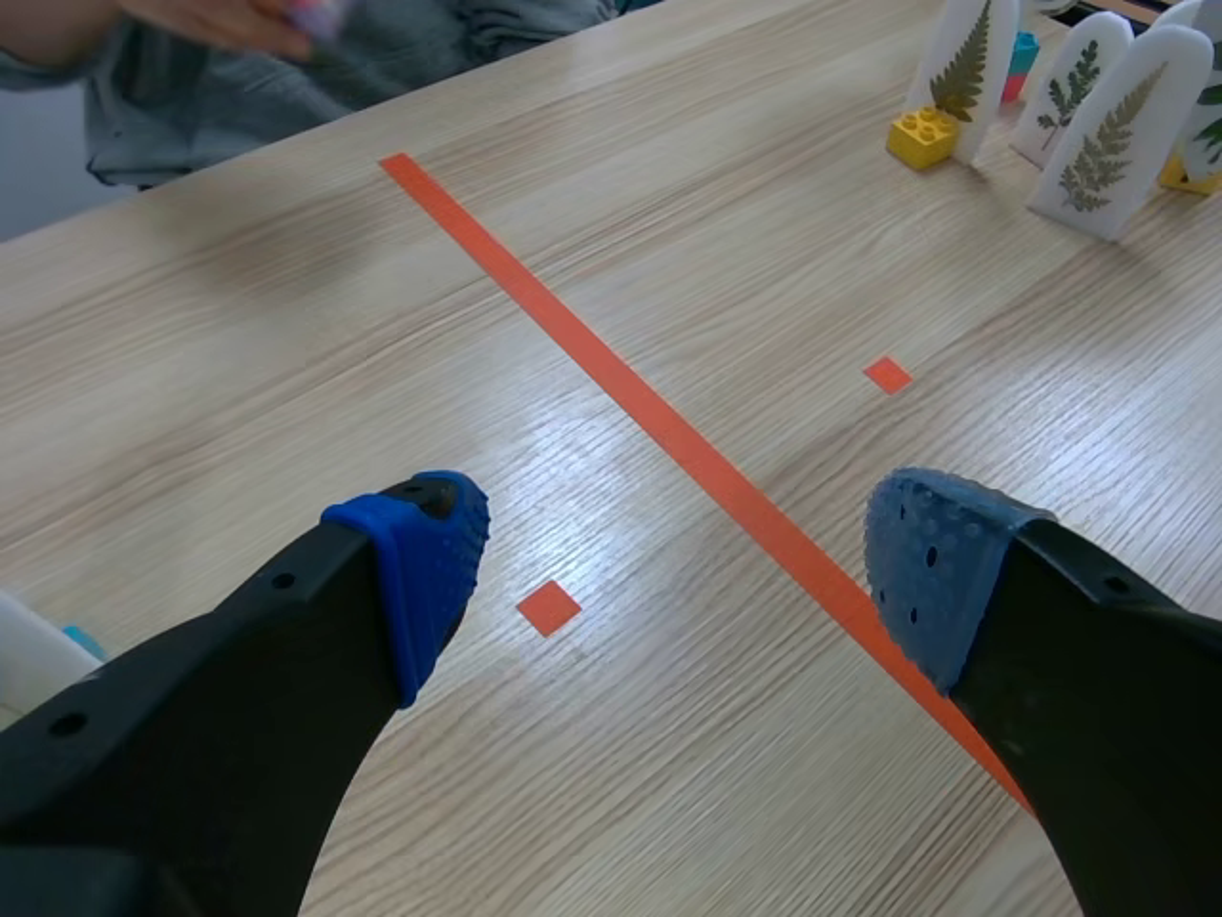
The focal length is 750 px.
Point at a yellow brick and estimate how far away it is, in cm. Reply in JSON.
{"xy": [923, 138], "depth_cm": 48.9}
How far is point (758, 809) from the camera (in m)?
0.28
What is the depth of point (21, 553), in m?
0.33
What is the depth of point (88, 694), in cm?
7.0
